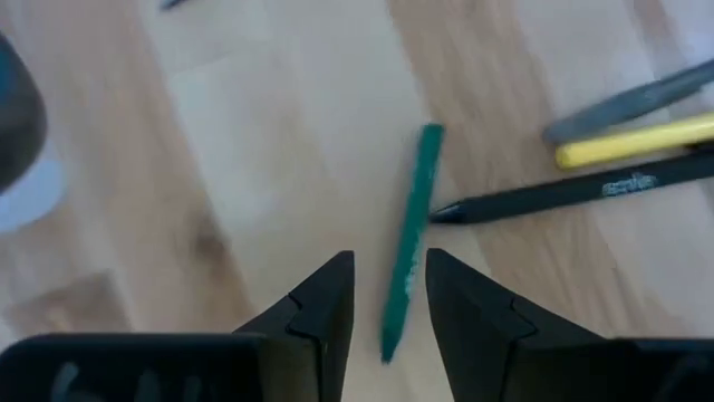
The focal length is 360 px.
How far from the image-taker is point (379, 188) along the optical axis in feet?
0.443

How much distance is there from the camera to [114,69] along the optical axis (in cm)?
13.2

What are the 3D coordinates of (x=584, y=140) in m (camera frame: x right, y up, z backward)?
(0.084, 0.024, -0.135)

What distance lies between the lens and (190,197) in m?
0.133

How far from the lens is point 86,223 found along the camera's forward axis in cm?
13.1

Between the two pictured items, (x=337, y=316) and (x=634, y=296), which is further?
(x=634, y=296)

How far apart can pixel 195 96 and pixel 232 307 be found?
79 millimetres

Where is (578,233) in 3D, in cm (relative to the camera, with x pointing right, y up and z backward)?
(8.4, -1.1, -13.7)

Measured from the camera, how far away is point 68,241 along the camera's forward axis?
0.131 m

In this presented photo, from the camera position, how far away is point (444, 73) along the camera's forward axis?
0.137 metres

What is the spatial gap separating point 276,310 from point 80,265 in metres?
0.107

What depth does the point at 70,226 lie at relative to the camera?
0.131 m

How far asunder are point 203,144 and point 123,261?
0.052 m

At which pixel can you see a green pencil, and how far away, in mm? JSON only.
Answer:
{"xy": [409, 239], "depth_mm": 132}

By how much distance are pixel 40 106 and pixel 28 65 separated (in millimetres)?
16

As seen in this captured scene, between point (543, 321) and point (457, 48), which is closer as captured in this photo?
point (543, 321)

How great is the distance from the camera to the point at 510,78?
13.8 centimetres

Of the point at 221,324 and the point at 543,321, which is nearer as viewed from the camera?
the point at 543,321
